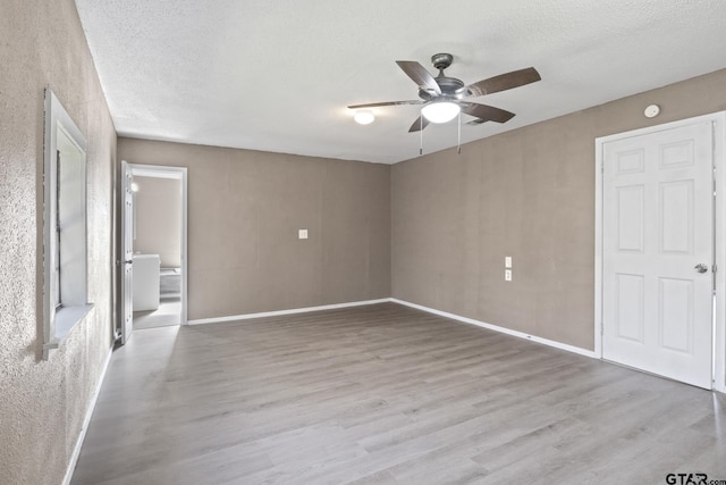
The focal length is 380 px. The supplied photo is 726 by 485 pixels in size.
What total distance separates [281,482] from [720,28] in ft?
11.9

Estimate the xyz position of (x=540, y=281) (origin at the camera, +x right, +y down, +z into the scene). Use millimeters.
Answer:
(2003, 435, 4316)

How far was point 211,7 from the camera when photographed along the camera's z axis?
6.86 feet

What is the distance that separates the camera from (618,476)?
6.49 ft

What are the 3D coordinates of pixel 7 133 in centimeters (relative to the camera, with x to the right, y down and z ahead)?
(-104, -32, 112)

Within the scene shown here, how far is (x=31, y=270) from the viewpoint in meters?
1.36

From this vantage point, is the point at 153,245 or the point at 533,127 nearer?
the point at 533,127

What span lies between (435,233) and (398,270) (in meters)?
1.15

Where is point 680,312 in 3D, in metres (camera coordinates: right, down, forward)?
(2.63, 0.58, 3.18)

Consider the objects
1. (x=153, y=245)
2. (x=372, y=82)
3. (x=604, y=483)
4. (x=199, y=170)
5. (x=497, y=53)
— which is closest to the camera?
(x=604, y=483)

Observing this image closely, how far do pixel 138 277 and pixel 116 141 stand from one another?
226 centimetres

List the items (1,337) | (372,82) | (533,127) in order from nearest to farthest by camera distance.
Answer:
(1,337) → (372,82) → (533,127)

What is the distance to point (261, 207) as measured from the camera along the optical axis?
567cm

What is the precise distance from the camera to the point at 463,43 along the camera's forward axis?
8.16 feet

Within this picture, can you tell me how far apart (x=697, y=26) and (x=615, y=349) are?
2678 mm

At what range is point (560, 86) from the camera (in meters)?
3.24

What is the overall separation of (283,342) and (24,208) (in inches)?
130

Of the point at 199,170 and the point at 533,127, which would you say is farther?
the point at 199,170

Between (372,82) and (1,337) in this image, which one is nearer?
(1,337)

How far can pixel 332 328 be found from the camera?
496 centimetres

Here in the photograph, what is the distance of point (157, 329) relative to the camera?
4.90 m

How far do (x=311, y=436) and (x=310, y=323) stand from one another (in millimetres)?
2944

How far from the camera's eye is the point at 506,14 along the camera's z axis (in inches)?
85.2
